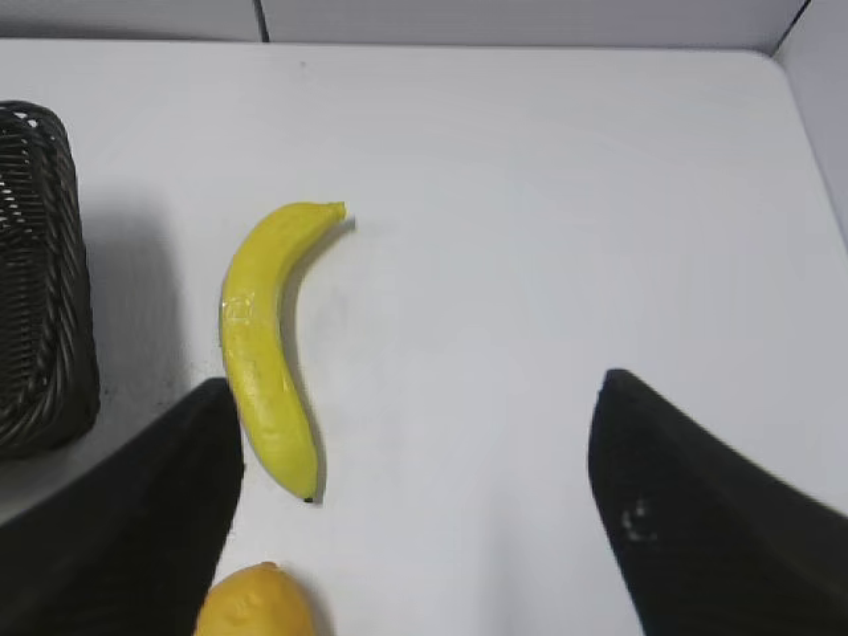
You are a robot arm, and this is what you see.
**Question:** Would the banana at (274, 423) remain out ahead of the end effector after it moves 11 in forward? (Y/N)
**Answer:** N.

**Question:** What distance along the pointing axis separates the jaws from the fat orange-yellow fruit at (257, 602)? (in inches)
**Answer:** Approx. 4.1 in.

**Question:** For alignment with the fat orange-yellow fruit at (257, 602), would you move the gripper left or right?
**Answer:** It's left for the fat orange-yellow fruit at (257, 602).

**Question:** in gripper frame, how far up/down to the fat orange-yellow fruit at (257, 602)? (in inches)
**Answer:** Move the gripper 6.4 in down.

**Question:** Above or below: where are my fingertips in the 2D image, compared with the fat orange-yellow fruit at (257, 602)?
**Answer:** The fingertips appear above the fat orange-yellow fruit at (257, 602) in the 2D image.

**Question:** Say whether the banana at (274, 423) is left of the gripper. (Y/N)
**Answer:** Y.

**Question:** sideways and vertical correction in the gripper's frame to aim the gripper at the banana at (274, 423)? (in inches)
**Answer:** You'd move 2.8 in left and 4.8 in down.

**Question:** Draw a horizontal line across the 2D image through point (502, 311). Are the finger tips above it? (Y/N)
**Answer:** N.

